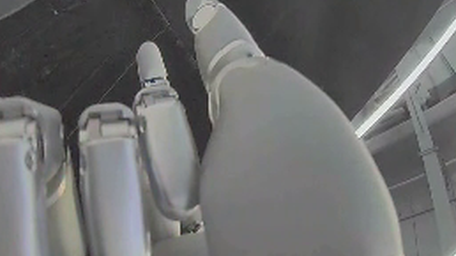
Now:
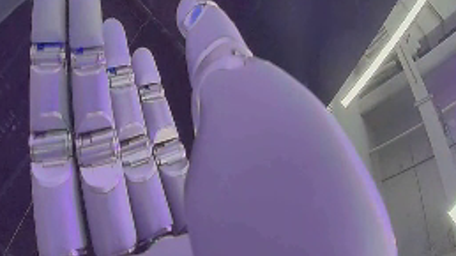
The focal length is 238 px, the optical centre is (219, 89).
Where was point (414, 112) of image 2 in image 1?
[418, 161]
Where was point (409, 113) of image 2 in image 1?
[412, 163]
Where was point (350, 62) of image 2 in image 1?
[358, 103]
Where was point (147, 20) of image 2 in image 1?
[163, 29]
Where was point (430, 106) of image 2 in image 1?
[434, 158]
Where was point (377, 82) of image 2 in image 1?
[383, 126]
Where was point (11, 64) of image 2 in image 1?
[29, 46]
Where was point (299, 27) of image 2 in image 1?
[310, 61]
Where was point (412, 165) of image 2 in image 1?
[411, 214]
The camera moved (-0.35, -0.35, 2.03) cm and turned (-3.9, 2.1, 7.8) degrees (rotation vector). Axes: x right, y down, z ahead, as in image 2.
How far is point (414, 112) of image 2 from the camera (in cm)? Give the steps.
Match in image 1: (418, 161)
Lens distortion: too large to triangulate
Estimated depth ~ 233.0 cm
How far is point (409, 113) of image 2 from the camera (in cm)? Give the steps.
Match in image 1: (412, 163)
Lens distortion: too large to triangulate
Estimated depth ~ 237.8 cm
